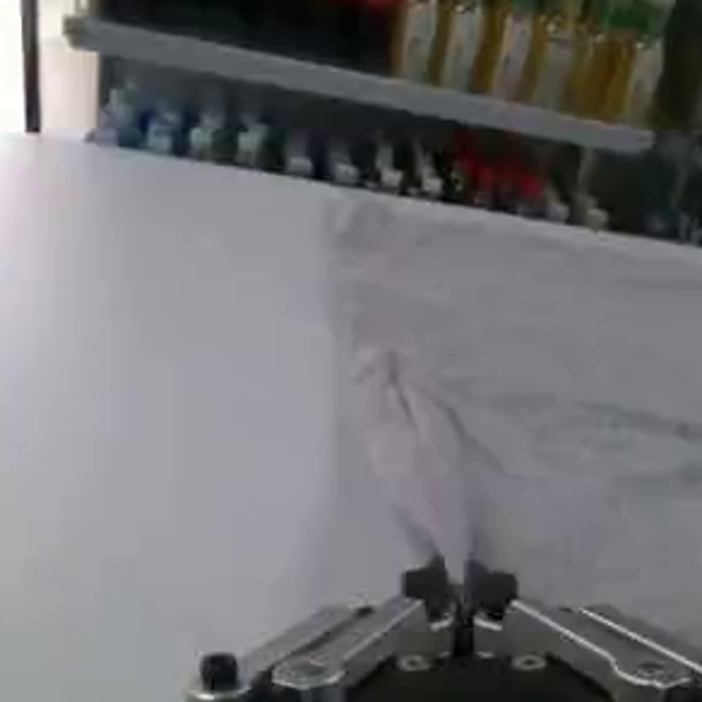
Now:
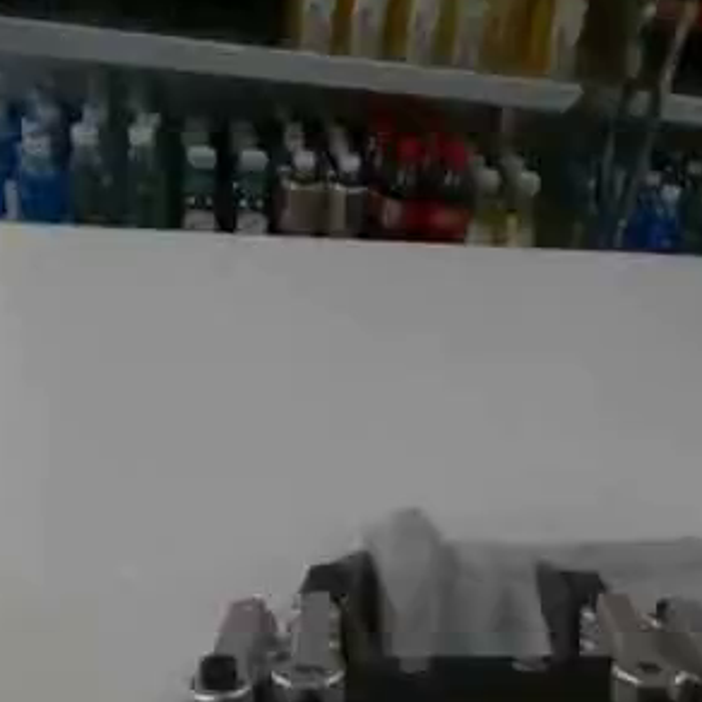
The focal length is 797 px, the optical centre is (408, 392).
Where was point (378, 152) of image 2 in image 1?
[460, 179]
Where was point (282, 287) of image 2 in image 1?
[346, 221]
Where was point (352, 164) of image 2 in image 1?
[433, 185]
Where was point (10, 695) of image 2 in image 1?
[122, 398]
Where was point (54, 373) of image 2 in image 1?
[168, 245]
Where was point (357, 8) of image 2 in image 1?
[451, 47]
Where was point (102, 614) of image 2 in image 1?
[186, 371]
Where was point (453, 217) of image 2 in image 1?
hidden
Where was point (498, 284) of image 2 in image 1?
[524, 243]
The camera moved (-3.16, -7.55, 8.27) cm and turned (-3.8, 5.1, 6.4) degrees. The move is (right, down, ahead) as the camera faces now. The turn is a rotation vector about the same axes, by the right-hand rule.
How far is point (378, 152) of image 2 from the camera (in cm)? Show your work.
Same point in image 1: (460, 179)
Lens distortion: small
With the camera's turn undone = (460, 179) rotated by (3.8, -5.1, -6.4) degrees = (362, 121)
Disparity in y = 121 − 152 = -31 px
Pixels from centre = 121 − 392 = -271 px
Depth = (focal length × move down − pixels from centre × move ahead) ÷ disparity = (797 × (-7.55) − (-271) × 8.27) ÷ (-31) = (-6017.35 − (-2241.17)) ÷ (-31) = -3776.18 ÷ (-31) = 121.8 cm
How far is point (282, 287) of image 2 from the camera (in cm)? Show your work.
Same point in image 1: (346, 221)
Lens distortion: small
With the camera's turn undone = (346, 221) rotated by (3.8, -5.1, -6.4) degrees = (250, 175)
Disparity in y = 175 − 287 = -112 px
Pixels from centre = 175 − 392 = -217 px
Depth = (focal length × move down − pixels from centre × move ahead) ÷ disparity = (797 × (-7.55) − (-217) × 8.27) ÷ (-112) = (-6017.35 − (-1794.59)) ÷ (-112) = -4222.76 ÷ (-112) = 37.7 cm
